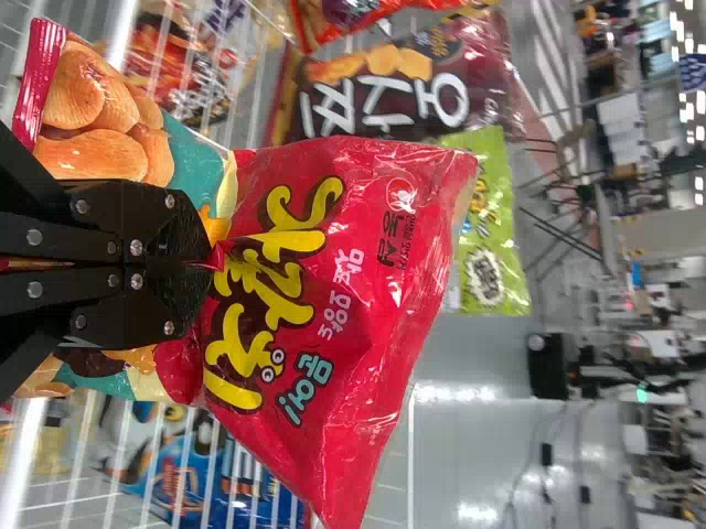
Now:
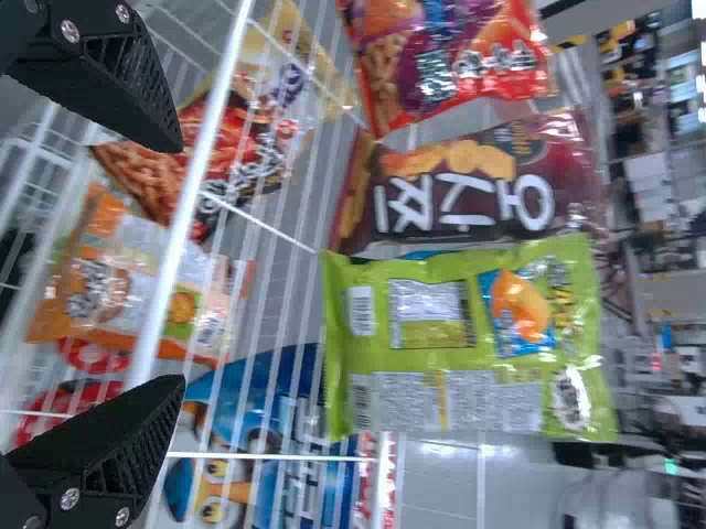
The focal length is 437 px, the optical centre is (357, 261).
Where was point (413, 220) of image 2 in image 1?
[337, 124]
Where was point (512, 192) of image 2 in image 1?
[429, 90]
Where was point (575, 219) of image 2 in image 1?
[490, 115]
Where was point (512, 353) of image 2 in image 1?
hidden
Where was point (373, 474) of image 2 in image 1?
hidden
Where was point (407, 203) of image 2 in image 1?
[331, 107]
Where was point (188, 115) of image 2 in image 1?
hidden
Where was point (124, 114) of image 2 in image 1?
moved
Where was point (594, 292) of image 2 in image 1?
[506, 180]
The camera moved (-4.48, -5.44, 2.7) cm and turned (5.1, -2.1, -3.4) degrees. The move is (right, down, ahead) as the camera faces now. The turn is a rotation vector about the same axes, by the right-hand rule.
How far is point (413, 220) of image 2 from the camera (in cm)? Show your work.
In image 1: (337, 124)
Lens distortion: small
Without the rotation = (337, 124) rotated by (-5.1, 2.1, 3.4) degrees = (360, 165)
Shift in y = 165 - 220 = -55 px
Pixels from centre = 165 - 261 = -96 px
Depth = (focal length * move down - pixels from centre * move ahead) / shift = (437 * (-5.44) - (-96) * 2.7) / (-55) = (-2377.28 - (-259.2)) / (-55) = -2118.08 / (-55) = 38.5 cm
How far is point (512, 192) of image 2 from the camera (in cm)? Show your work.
In image 1: (429, 90)
Lens distortion: small
Without the rotation = (429, 90) rotated by (-5.1, 2.1, 3.4) degrees = (452, 137)
Shift in x = 452 - 512 = -60 px
Pixels from centre = 452 - 357 = 95 px
Depth = (focal length * move right - pixels from centre * move ahead) / shift = (437 * (-4.48) - 95 * 2.7) / (-60) = (-1957.76 - 256.5) / (-60) = -2214.26 / (-60) = 36.9 cm
